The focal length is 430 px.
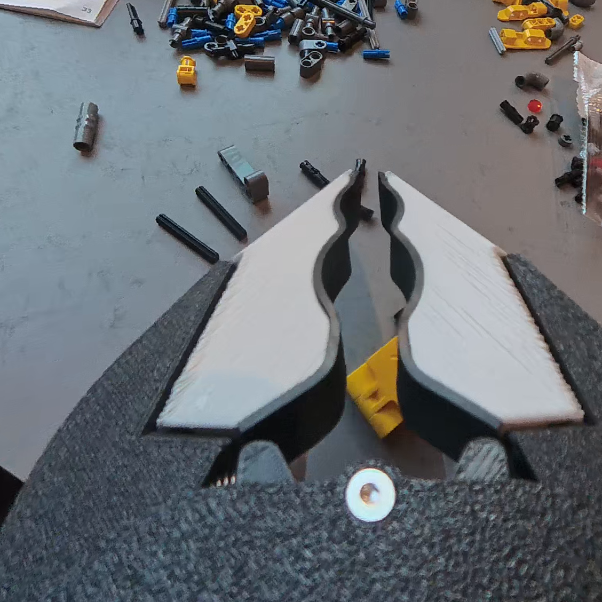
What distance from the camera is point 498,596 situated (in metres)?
0.047

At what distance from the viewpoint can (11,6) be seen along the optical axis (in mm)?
230

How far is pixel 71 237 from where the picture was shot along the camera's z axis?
0.188 m

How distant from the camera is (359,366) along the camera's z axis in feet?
0.564

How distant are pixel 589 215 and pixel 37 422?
0.805 feet

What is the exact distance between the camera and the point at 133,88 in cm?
21.7

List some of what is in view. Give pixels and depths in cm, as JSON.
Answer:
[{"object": "small yellow curved assembly", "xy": [375, 395], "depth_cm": 16.0}, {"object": "grey sleeve", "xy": [85, 124], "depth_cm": 20.0}]

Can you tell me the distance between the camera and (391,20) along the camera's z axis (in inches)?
9.68

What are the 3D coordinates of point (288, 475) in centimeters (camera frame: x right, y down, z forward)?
(0.0, 2.2, 6.4)

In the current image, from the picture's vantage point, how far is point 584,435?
0.061 meters

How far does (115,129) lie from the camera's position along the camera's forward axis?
207 mm

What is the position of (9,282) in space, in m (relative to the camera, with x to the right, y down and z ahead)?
(-0.103, -0.011, 0.181)
